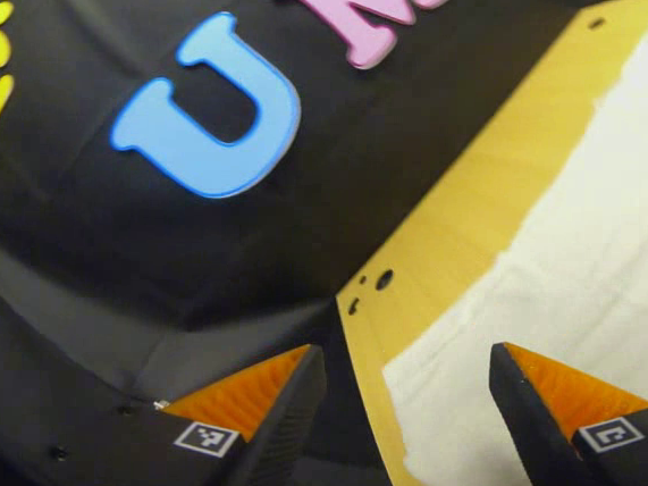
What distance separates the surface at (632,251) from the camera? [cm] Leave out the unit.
28.3
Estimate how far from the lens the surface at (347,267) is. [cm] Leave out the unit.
81.6
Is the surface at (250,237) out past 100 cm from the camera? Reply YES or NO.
NO.
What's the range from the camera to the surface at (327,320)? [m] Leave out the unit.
0.842
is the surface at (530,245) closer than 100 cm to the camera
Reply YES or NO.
YES.
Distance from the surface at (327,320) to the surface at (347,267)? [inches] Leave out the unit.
6.1
